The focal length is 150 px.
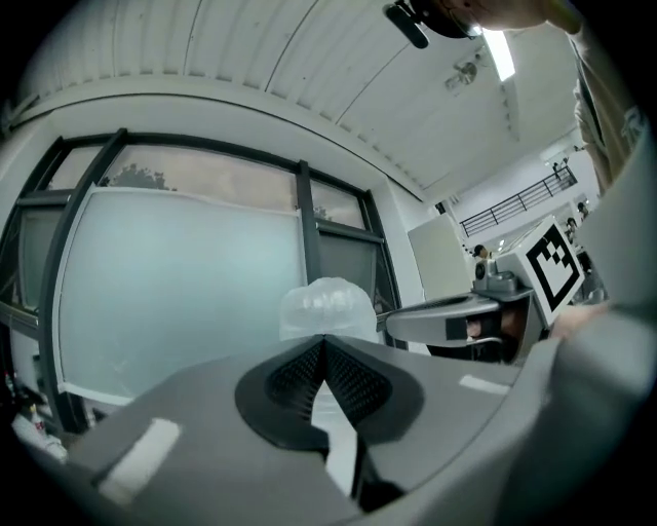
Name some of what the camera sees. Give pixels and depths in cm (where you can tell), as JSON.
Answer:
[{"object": "frosted window", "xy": [174, 288]}, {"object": "bottle", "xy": [326, 305], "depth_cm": 33.2}]

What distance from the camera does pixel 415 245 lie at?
53.87 inches

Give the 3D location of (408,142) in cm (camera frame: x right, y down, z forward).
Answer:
(101.5, -145.4, 149.7)

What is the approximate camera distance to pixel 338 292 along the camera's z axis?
36.1 centimetres

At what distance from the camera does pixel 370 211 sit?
6.006 ft

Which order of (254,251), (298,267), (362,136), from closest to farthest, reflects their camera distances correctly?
(254,251)
(298,267)
(362,136)

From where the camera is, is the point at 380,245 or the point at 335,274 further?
the point at 380,245

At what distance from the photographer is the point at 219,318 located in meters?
0.70

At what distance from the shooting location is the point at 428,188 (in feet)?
7.64

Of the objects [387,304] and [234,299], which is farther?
[387,304]

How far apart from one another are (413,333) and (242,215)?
1122 mm

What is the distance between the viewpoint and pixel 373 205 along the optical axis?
1803 mm

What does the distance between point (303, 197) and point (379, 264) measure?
100.8cm

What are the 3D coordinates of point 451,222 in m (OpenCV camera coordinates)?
(1.069, -0.323, 1.087)

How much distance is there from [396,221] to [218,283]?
1.67 metres

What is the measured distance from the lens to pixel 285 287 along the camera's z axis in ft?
3.20

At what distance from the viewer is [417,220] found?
1.83 m

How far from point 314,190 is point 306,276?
900 millimetres
